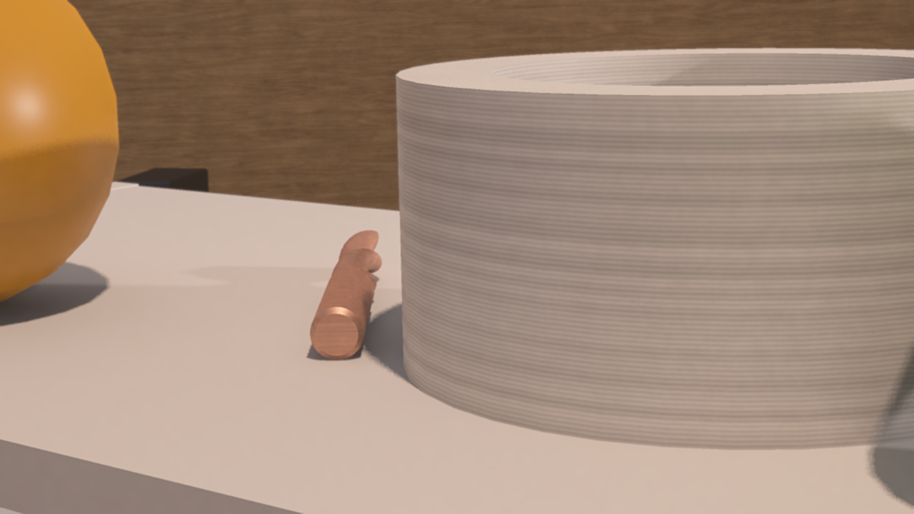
Operator: How far does the camera sit from the spot at pixel 559,77? Tell me briefly.
Robot: Its depth is about 11.8 inches.
Operator: I need to know: is the spot at pixel 315,120 nearer the camera than the spot at pixel 32,201 is? Reply YES or NO.
Robot: NO
Operator: How far off is the spot at pixel 563,325 from the spot at pixel 32,201? Tell me briefly.
Robot: 4.6 inches or so.
Operator: In this image, which is closer: the spot at pixel 57,278 or the spot at pixel 205,98? Tell me briefly.
Robot: The spot at pixel 57,278, I think.
Operator: How far back from the lens is the spot at pixel 338,379? Tell me briefly.
Robot: Around 10.6 inches.
